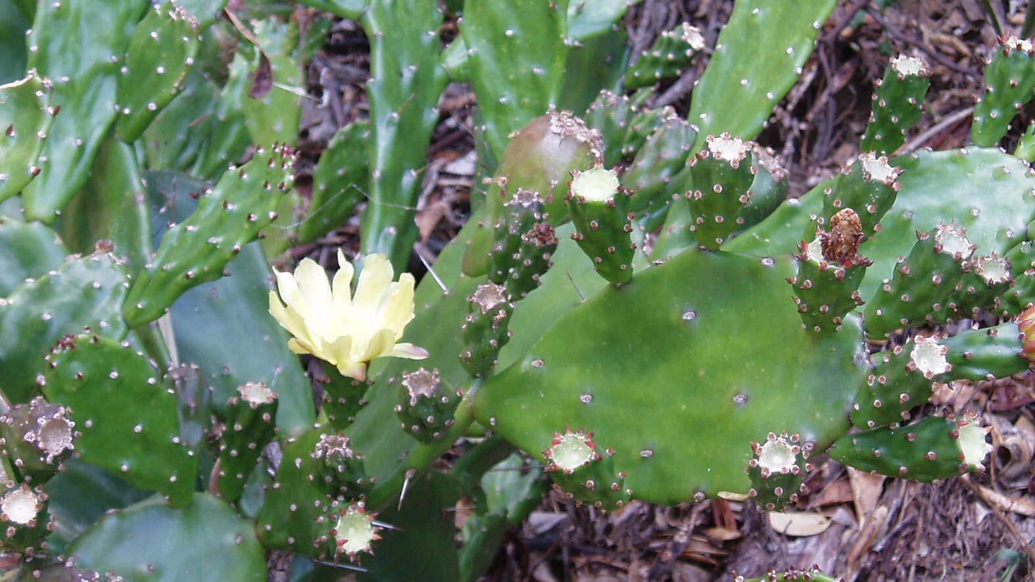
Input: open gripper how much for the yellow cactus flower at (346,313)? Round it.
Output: Approximately 6 cm.
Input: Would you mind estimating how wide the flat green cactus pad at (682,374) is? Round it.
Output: Probably around 10 cm.
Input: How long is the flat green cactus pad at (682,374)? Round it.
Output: Probably 17 cm.
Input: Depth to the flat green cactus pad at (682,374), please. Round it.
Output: Maybe 61 cm.
